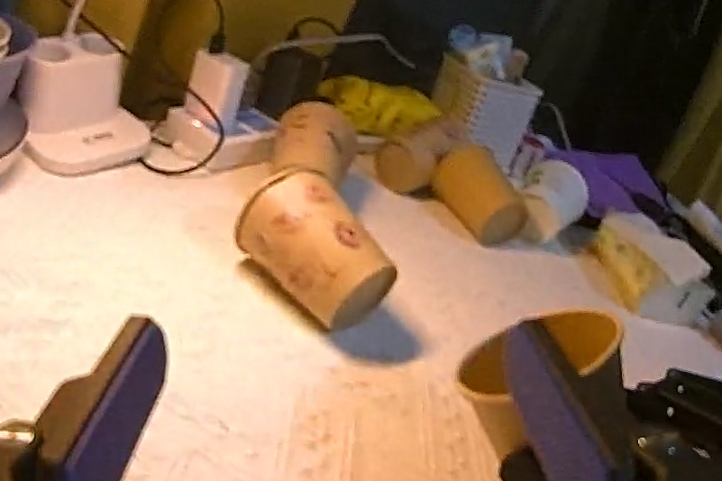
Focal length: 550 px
Width-wise, the paper cup at pixel (x=297, y=227) comes in at 6.0 cm.
Of the paper cup at pixel (x=297, y=227) and the desk lamp at pixel (x=82, y=130), the camera is closer to the paper cup.
The longest measurement of the paper cup at pixel (x=297, y=227) is around 9.9 cm.
The vector from the paper cup at pixel (x=297, y=227) to the white basket at pixel (x=493, y=109) has a length of 37.4 cm.
From the look of it, the white basket at pixel (x=493, y=109) is 60.8 cm from the camera.
